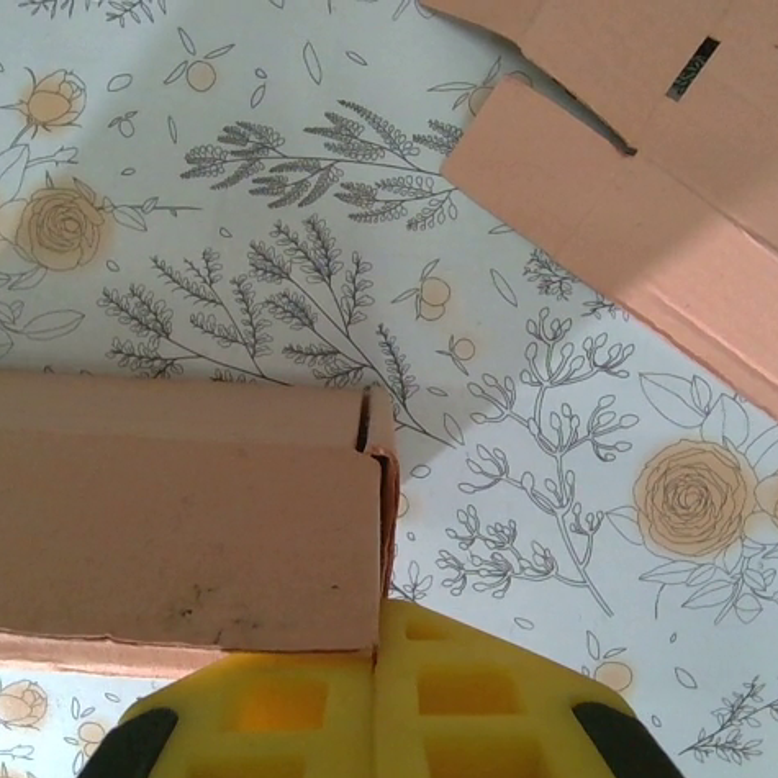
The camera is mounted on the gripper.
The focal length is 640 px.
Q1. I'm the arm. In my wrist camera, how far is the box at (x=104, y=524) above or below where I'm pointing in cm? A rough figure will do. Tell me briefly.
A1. Approximately 2 centimeters up.

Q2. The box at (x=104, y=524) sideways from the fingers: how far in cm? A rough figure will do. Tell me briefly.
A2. Estimate: 4 centimeters to the left.

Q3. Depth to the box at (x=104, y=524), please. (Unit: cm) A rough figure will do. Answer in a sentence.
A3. It's 9 centimeters away.

